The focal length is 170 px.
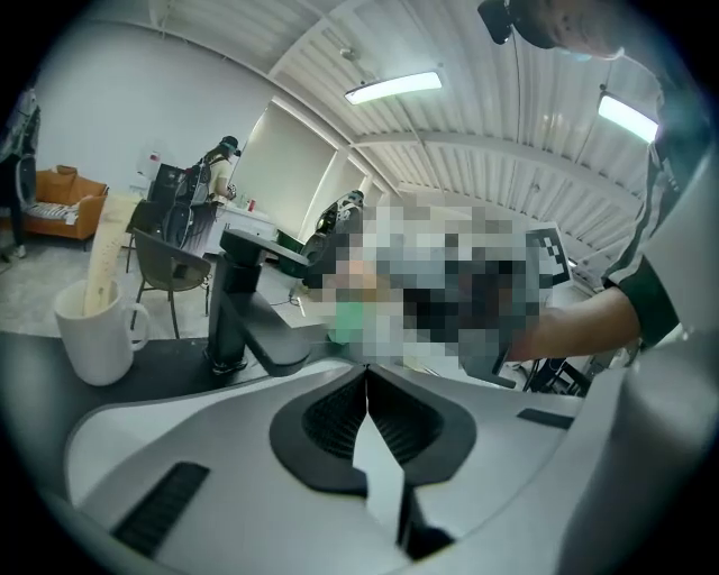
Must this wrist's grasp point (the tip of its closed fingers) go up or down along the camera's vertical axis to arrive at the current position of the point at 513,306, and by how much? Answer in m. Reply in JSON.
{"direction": "up", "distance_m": 0.036}

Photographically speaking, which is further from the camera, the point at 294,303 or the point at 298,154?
the point at 298,154

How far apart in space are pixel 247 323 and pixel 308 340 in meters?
0.218

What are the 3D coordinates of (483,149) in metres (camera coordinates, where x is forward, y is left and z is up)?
(1.463, -1.475, 1.632)

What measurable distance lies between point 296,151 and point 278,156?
1.123 feet

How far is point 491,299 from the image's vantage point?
0.397ft

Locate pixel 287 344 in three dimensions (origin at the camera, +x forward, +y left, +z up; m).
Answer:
(0.135, 0.064, -0.052)

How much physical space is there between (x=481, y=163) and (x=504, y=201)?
40.32 inches

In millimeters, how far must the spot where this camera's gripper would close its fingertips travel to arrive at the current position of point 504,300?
116

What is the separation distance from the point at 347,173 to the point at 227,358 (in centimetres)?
392.3

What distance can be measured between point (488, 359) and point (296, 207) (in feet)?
11.120

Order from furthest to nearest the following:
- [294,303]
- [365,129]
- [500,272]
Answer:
[365,129]
[294,303]
[500,272]

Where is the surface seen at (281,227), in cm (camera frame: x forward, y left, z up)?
(284.7, 146.2, 104.3)

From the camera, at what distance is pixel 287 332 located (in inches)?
5.84

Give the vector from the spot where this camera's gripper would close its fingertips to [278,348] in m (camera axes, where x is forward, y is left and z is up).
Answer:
(0.015, 0.076, 0.001)

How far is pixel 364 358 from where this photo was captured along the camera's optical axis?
1.171 feet

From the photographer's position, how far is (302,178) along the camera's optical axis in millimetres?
2673

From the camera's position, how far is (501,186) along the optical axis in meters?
2.104

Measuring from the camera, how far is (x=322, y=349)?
1.078ft

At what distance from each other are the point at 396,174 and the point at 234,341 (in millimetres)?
4508

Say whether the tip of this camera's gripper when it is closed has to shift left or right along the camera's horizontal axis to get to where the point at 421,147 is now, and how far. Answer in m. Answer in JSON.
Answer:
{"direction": "right", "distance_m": 0.854}

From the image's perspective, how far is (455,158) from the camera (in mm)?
2135

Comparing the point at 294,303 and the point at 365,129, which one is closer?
the point at 294,303

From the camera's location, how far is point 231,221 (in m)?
1.766

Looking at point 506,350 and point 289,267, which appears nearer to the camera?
point 506,350

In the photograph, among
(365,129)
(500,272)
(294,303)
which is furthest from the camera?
(365,129)

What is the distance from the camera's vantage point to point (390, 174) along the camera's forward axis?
3634 millimetres
